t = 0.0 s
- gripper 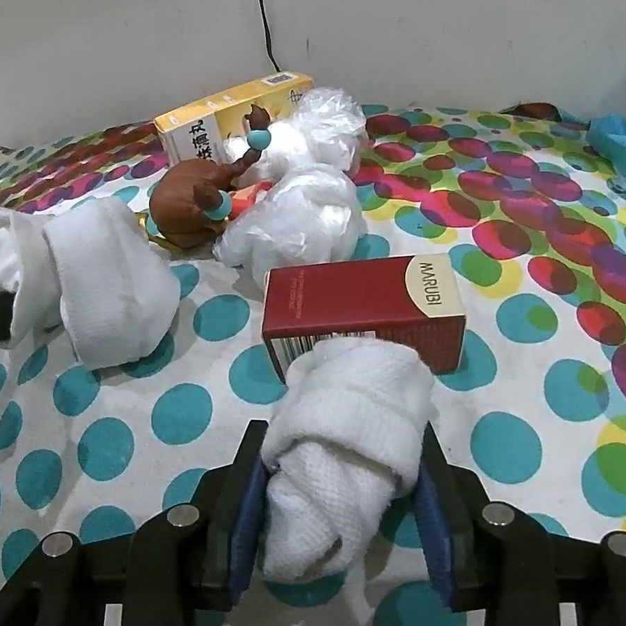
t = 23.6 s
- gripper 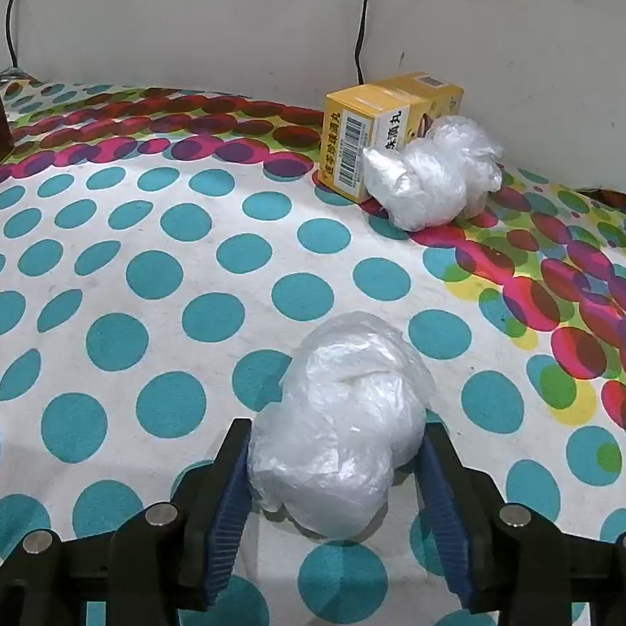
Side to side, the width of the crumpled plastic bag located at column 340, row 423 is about 36 mm.
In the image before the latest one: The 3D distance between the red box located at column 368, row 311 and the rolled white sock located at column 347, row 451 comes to 48 mm.
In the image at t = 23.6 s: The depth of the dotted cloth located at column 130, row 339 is 142 mm.
